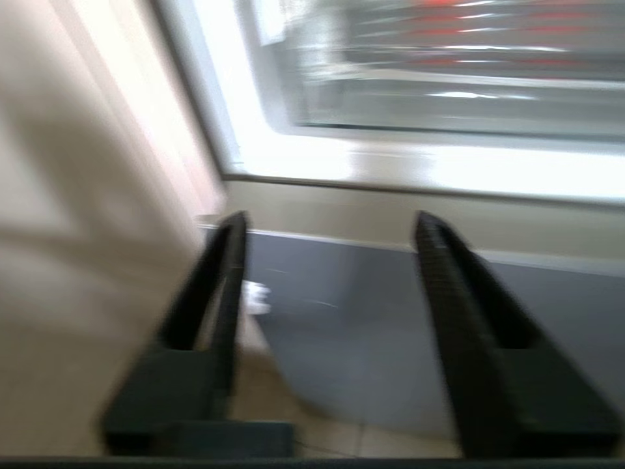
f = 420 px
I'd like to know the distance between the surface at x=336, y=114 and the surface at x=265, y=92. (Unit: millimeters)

They're about 73 millimeters apart.

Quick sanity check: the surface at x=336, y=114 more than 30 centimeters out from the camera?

Yes.

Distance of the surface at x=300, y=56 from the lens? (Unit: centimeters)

Approximately 37.6 centimeters.

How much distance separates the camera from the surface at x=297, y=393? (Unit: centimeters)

Close to 91.5 centimeters.

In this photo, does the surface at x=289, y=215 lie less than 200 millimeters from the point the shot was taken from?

No.

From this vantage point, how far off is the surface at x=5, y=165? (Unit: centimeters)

Somewhere near 53.5 centimeters.

